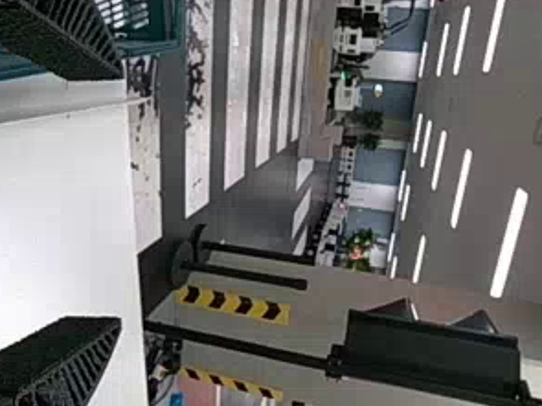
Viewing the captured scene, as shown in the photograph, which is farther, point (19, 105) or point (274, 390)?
point (274, 390)

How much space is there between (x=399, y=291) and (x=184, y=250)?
161.7cm

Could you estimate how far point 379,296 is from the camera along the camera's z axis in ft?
9.544

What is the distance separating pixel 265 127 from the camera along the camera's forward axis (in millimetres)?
4488

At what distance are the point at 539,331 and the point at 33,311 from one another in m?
2.958

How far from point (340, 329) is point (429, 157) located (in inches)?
320.24

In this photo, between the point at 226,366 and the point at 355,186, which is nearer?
the point at 226,366

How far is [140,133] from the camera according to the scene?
81.27 inches

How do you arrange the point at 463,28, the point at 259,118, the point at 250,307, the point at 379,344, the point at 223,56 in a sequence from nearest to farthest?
the point at 379,344 → the point at 250,307 → the point at 223,56 → the point at 259,118 → the point at 463,28

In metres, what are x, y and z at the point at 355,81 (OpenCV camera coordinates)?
(1.960, -2.817, 9.180)

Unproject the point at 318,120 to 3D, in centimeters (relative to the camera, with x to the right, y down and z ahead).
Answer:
(87.9, -152.3, 730.8)

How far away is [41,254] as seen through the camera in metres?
0.533

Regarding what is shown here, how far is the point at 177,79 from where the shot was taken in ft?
7.734

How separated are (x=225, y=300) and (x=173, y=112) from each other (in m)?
1.266

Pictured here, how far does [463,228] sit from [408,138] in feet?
32.199

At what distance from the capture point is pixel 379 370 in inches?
67.14

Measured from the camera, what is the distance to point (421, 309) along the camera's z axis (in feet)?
9.088

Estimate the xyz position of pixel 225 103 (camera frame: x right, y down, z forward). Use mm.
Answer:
(-366, -795, 3179)

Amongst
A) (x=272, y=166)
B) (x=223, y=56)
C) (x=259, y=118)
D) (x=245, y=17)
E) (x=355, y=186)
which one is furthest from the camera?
(x=355, y=186)

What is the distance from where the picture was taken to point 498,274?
4.119 m

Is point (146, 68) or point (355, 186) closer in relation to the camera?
point (146, 68)

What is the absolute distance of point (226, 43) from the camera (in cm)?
301.5

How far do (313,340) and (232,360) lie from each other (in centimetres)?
61.3
